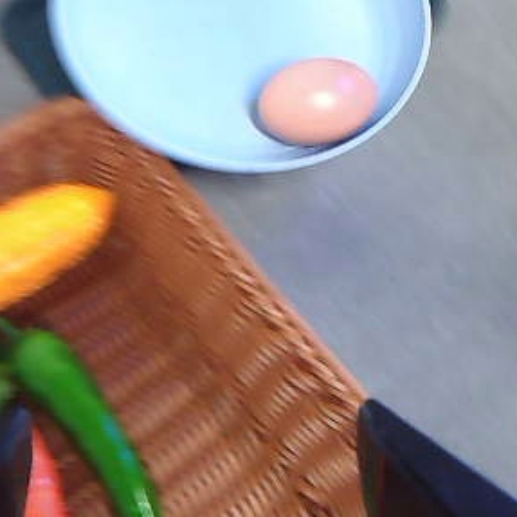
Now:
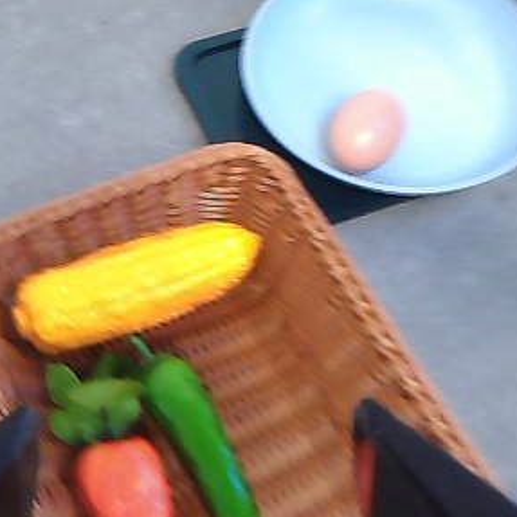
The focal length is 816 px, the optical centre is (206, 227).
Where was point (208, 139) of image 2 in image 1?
[44, 97]
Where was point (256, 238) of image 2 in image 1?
[108, 195]
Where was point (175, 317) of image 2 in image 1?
[39, 289]
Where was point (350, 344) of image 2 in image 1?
[213, 286]
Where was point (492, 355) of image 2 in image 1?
[355, 268]
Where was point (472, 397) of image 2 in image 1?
[341, 312]
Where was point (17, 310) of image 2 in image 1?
out of view
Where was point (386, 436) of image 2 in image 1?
on the gripper
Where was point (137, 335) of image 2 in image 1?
out of view
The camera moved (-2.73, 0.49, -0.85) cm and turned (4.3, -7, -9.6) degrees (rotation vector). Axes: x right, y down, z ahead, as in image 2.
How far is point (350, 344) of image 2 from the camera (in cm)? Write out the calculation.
Match in image 1: (213, 286)
Lens distortion: small
With the camera's turn undone = (213, 286) rotated by (-4.3, 7, 9.6) degrees = (298, 357)
Disparity in x = 298 - 350 = -52 px
Pixels from centre = 298 - 206 = 92 px
Depth = (focal length * move right - pixels from centre * move ahead) / disparity = (816 * (-2.73) - 92 * (-0.85)) / (-52) = (-2227.68 - (-78.2)) / (-52) = -2149.48 / (-52) = 41.3 cm
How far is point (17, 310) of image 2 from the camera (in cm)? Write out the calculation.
Match in image 1: out of view, so can't triangulate
Depth by eye: about 41.9 cm
